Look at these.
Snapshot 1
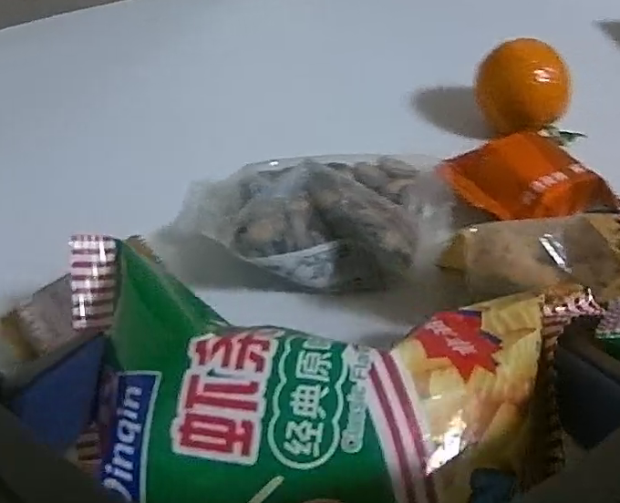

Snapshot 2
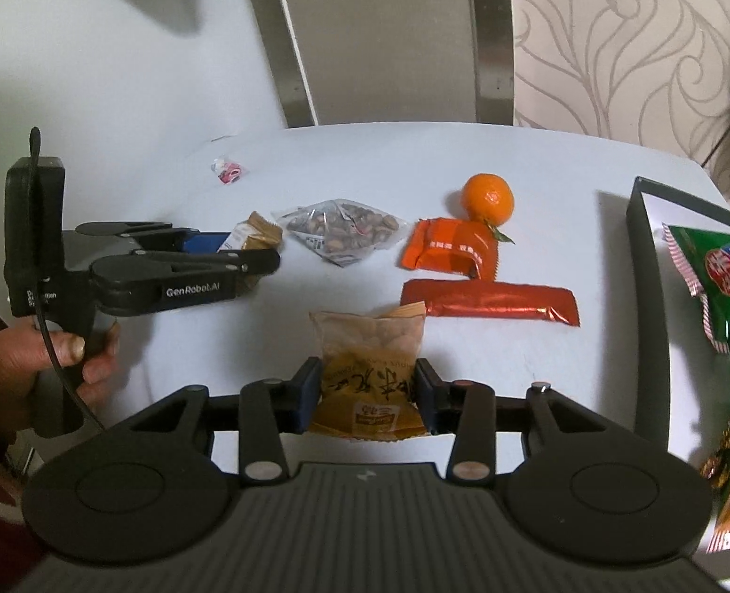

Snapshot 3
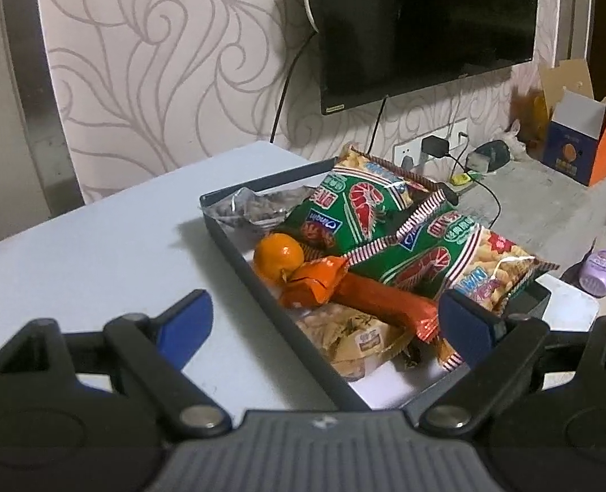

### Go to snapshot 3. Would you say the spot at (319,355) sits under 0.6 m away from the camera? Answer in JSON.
{"value": true}

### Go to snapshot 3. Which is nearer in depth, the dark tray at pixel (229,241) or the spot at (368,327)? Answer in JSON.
{"value": "spot at (368,327)"}

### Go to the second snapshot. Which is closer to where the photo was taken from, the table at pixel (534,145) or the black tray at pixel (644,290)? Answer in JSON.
{"value": "black tray"}

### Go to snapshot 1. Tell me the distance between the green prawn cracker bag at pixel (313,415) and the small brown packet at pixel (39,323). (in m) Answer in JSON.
{"value_m": 0.117}

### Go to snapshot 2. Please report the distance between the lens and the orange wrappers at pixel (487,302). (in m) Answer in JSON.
{"value_m": 0.213}

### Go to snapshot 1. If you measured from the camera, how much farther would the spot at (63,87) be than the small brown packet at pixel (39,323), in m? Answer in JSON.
{"value_m": 0.146}

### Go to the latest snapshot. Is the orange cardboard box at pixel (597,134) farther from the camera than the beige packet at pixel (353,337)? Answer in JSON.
{"value": true}

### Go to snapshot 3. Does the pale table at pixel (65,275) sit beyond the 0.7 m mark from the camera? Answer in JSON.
{"value": false}

